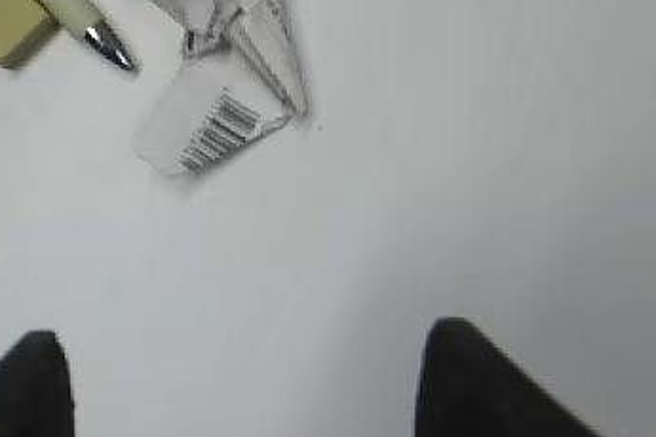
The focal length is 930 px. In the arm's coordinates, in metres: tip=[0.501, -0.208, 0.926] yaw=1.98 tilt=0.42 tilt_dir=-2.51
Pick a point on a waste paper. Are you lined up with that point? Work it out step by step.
Waste paper: at (223, 21)
Going straight down, the gripper lands at: (287, 277)
Offset right in the picture: about -0.018 m
Offset up in the picture: about 0.073 m
Picture right, in the arm's axes = (cos(yaw), sin(yaw)) = (cos(1.98), sin(1.98)) = (-0.398, 0.917)
Picture up, in the arm's axes = (-sin(yaw), cos(yaw)) = (-0.917, -0.398)
Move = offset right * picture right + offset up * picture up = -0.018 * (-0.398, 0.917) + 0.073 * (-0.917, -0.398) = (-0.060, -0.046) m
Goal = tip + move = (0.501, -0.208) + (-0.060, -0.046) = (0.441, -0.254) m
Distance to move = sqrt((-0.060)^2 + (-0.046)^2) = 0.076 m
Lined up (within 0.02 m)? 0.076 >= 0.02, so no
